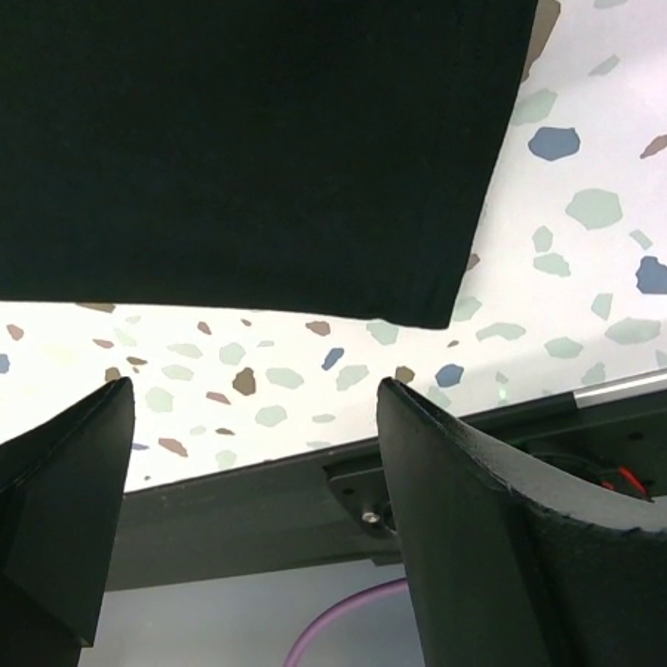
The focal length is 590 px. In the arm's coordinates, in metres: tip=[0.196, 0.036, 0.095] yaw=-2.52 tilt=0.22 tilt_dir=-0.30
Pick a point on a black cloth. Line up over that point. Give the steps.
Black cloth: pixel (258, 132)
Spot straight below the gripper: (287, 216)
Error right in the picture ≈ -0.010 m
Error up in the picture ≈ 0.032 m
Picture right, in the arm's axes = (cos(yaw), sin(yaw)) = (cos(-2.52), sin(-2.52)) = (-0.813, -0.582)
Picture up, in the arm's axes = (-sin(yaw), cos(yaw)) = (0.582, -0.813)
Move = error right × picture right + error up × picture up = -0.010 × (-0.813, -0.582) + 0.032 × (0.582, -0.813) = (0.027, -0.020) m
New position = tip + move = (0.196, 0.036) + (0.027, -0.020) = (0.223, 0.016) m
Length of the move = √(0.027² + (-0.020)²) = 0.034 m
Already lined up (within 0.02 m)? 0.034 ≥ 0.02, so no
